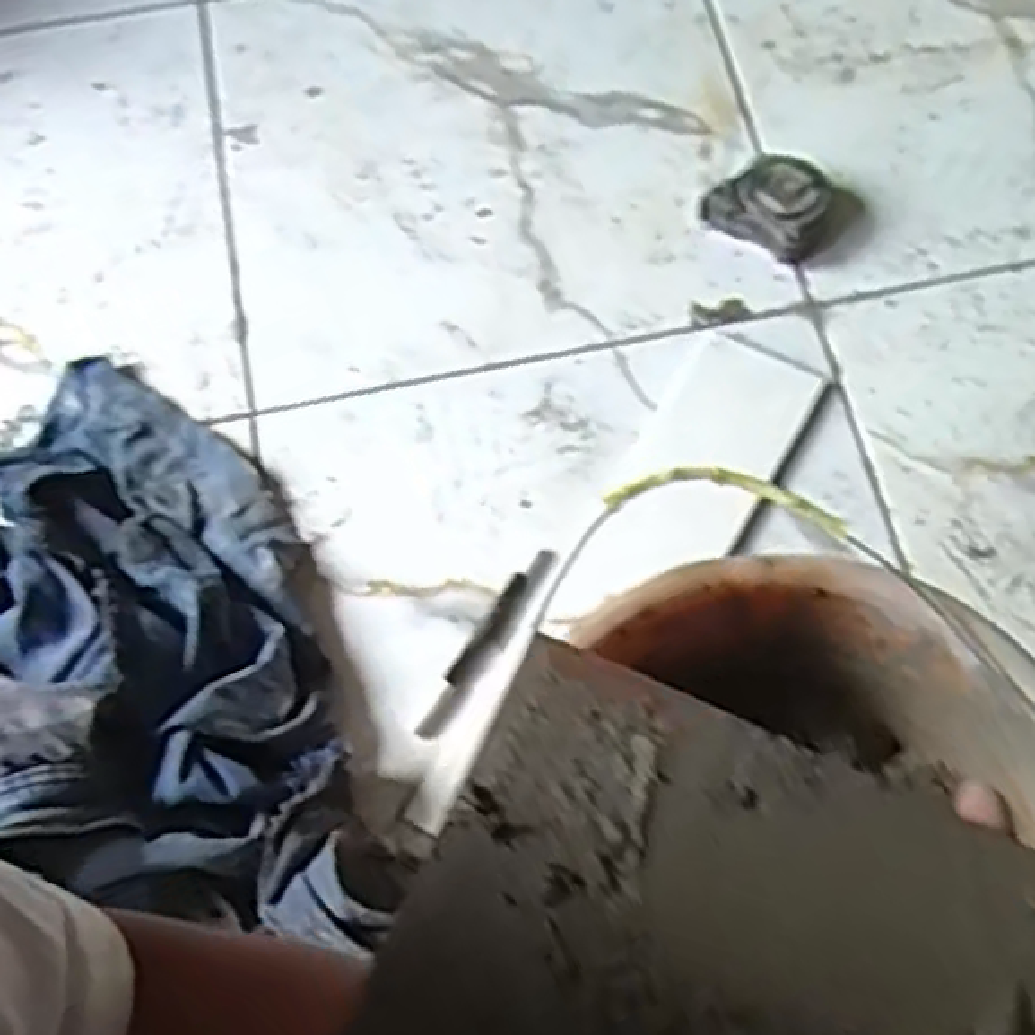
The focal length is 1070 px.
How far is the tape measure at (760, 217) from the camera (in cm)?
78.1
